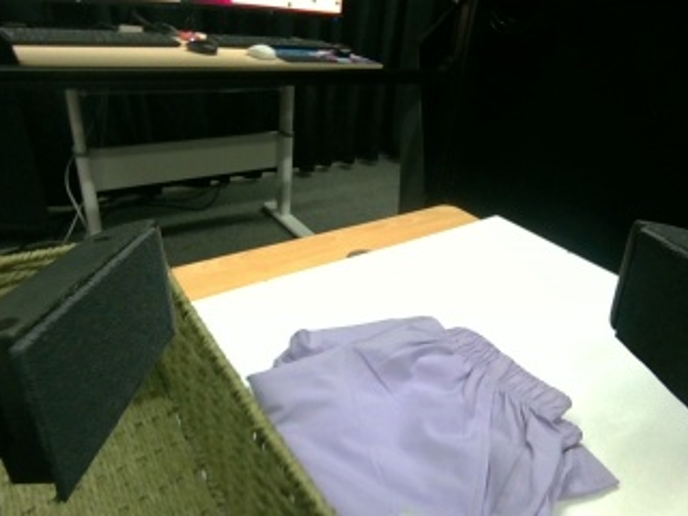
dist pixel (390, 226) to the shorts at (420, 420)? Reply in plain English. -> Going straight from pixel (390, 226) to the shorts at (420, 420) covers 38.7 centimeters.
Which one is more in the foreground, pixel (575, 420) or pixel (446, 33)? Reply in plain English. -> Of pixel (575, 420) and pixel (446, 33), nearest the camera position is pixel (575, 420).
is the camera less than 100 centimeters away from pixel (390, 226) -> yes
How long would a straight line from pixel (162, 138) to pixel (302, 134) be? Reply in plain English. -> The distance of pixel (162, 138) from pixel (302, 134) is about 68.8 centimeters.
